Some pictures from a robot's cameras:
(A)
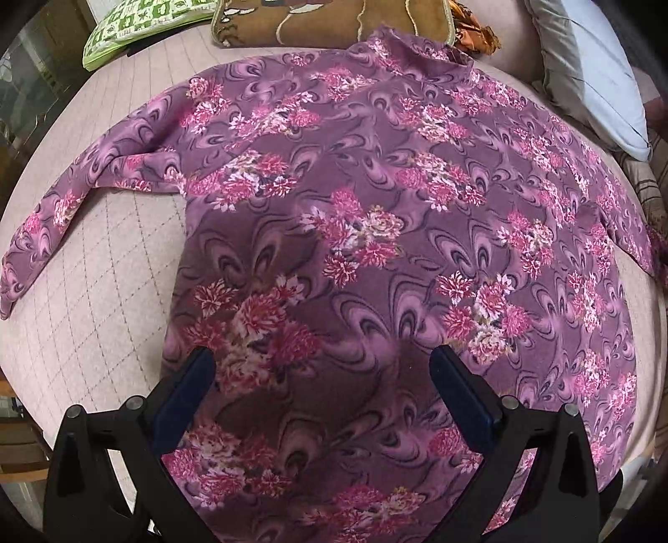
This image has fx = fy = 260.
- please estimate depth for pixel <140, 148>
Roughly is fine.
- around 15 cm
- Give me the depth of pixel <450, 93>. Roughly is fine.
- around 20 cm
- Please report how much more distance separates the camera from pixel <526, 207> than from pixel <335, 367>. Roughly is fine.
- around 4 cm
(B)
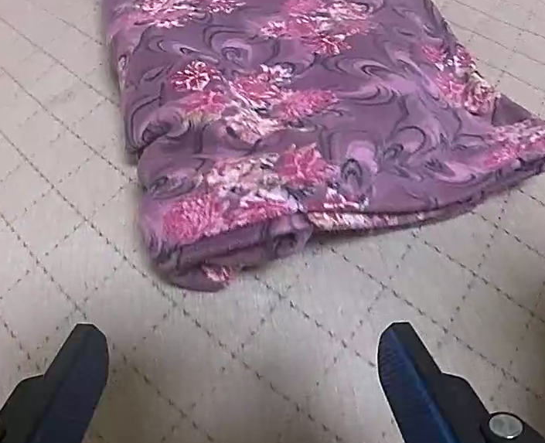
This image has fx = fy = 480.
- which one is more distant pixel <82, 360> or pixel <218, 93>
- pixel <218, 93>
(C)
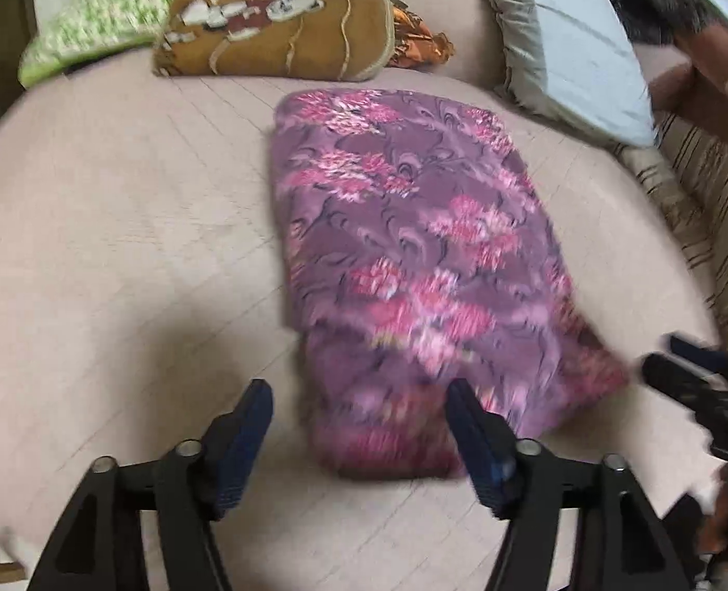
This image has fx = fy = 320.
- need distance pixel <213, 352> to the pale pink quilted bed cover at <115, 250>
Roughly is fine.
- around 12 cm
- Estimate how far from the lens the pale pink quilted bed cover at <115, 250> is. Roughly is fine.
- around 19 cm
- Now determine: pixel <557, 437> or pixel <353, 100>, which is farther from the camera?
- pixel <353, 100>
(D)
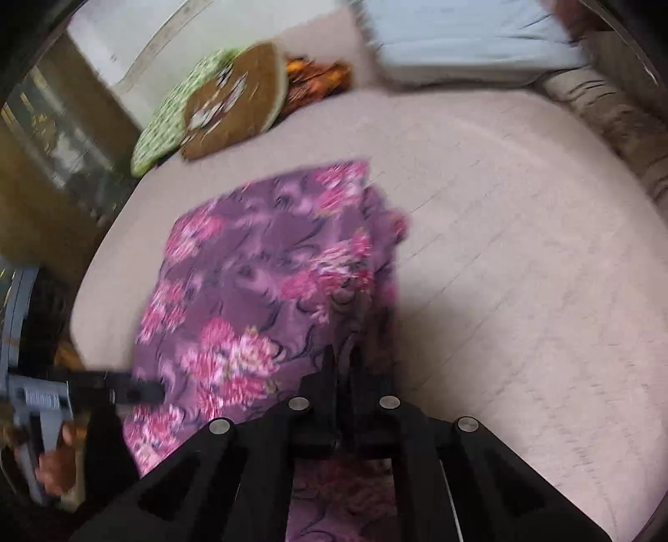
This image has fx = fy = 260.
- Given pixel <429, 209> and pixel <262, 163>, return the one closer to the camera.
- pixel <429, 209>
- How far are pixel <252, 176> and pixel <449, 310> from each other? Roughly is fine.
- around 29 cm
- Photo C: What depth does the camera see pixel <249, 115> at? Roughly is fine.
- around 28 cm
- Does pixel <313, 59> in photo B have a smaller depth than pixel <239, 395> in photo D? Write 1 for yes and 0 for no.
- 0
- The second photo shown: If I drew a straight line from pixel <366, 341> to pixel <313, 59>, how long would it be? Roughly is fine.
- around 15 cm
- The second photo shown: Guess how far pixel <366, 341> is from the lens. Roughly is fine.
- around 20 cm
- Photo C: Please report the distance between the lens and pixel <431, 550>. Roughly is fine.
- around 13 cm
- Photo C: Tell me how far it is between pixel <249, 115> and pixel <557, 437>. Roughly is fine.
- around 40 cm
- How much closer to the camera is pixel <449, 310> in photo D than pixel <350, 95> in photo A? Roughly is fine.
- 5 cm
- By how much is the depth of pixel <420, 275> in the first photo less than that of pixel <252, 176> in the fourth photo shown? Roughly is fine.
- 17 cm
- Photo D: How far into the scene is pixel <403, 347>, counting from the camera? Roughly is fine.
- around 13 cm
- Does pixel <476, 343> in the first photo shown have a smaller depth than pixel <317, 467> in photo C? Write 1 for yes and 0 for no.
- 1
